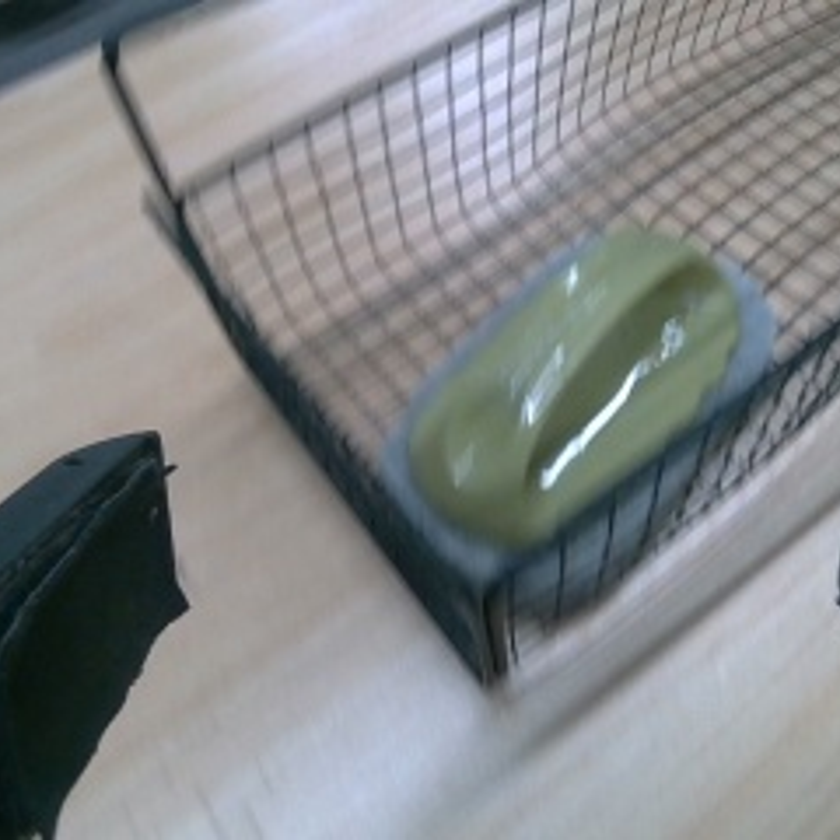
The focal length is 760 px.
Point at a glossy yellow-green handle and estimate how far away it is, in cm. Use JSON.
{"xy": [579, 386], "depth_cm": 20.3}
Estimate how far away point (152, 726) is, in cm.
21.1
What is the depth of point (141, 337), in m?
0.291
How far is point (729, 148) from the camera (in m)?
0.299
